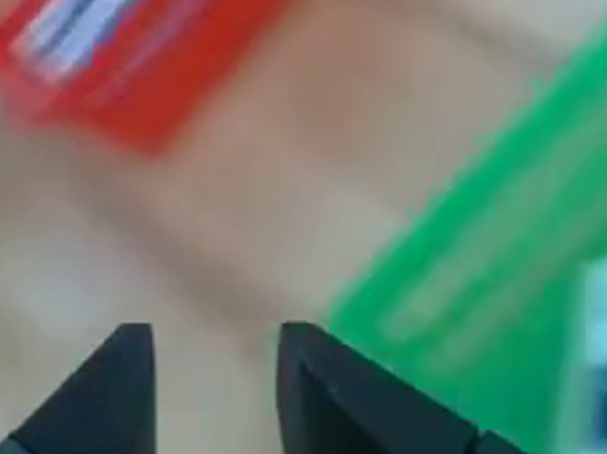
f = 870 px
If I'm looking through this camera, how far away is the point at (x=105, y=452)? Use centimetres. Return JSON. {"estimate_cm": 7.1}
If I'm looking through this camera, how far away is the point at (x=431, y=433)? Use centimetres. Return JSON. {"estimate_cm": 8.1}
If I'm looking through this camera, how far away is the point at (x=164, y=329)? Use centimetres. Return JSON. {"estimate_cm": 24.4}
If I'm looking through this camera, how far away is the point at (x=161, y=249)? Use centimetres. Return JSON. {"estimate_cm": 25.5}
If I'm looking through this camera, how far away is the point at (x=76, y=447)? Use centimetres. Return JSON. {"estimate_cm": 7.1}
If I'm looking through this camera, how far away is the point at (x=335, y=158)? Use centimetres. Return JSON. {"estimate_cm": 24.7}
